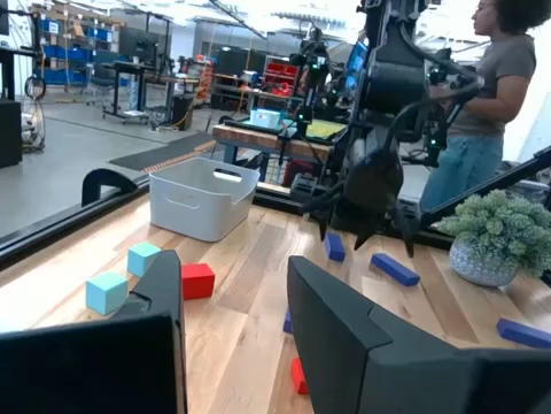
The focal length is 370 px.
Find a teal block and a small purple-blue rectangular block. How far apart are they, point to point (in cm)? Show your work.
Teal block: at (144, 252), depth: about 44.3 cm
Small purple-blue rectangular block: at (402, 274), depth: about 54.3 cm
Gap across the image: about 35.7 cm
Depth gap = 54.3 - 44.3 = 10.0 cm
Straight-line distance = sqrt(gap across the image^2 + depth gap^2) = sqrt(35.7^2 + 10.0^2) = 37.1 cm
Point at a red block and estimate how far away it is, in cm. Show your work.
Location: (198, 275)
Opposite edges: (197, 265), (199, 298)
Size in pixels = sqrt((199 - 197)^2 + (298 - 265)^2) = 33 px
Physical size: about 3.8 cm
Depth = focal length * physical size / size in pixels = 370 * 3.8 / 33 = 42.6 cm
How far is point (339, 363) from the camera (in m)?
0.064
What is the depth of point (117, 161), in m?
3.801
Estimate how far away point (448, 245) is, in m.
0.696
